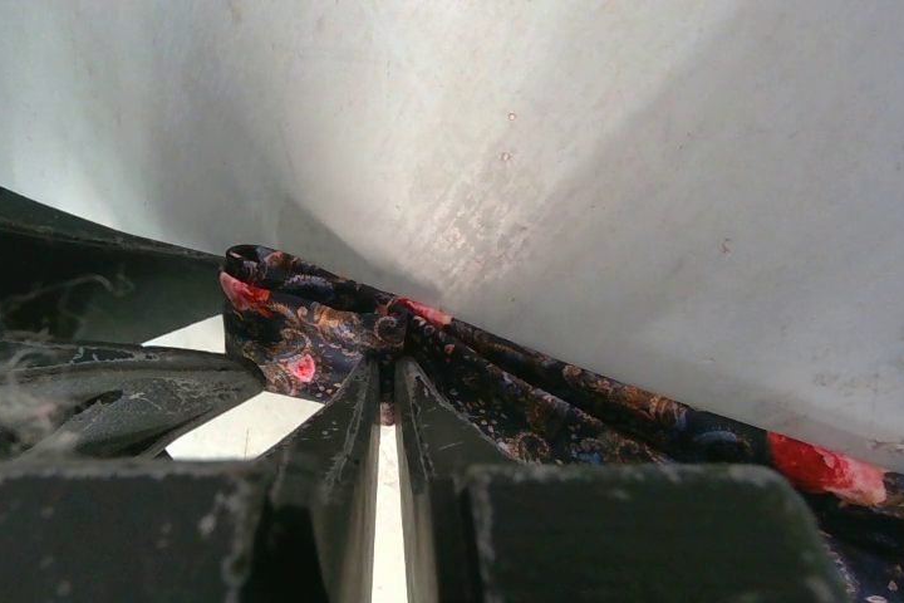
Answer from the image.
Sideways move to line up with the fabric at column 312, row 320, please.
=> Left 0.8 in.
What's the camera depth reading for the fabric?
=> Approx. 5.6 in.
